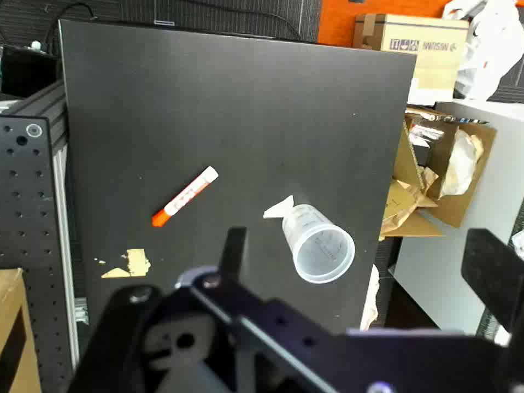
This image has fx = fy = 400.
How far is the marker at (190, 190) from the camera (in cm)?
61.0
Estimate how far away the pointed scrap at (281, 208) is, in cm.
69.7
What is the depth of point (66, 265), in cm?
53.9
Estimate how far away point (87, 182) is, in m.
0.565
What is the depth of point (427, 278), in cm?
144.4
